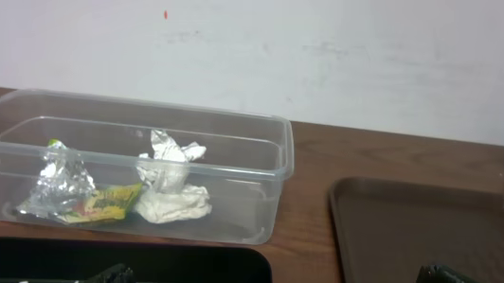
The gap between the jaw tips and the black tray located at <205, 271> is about 194 millimetres.
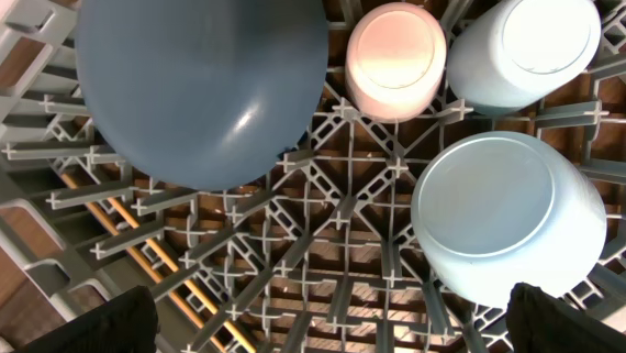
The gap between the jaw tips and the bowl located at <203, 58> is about 183 millimetres.
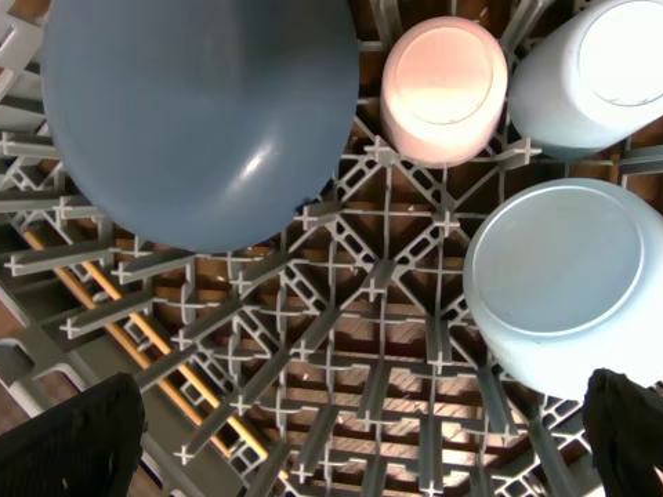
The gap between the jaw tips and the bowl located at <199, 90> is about 184 millimetres.
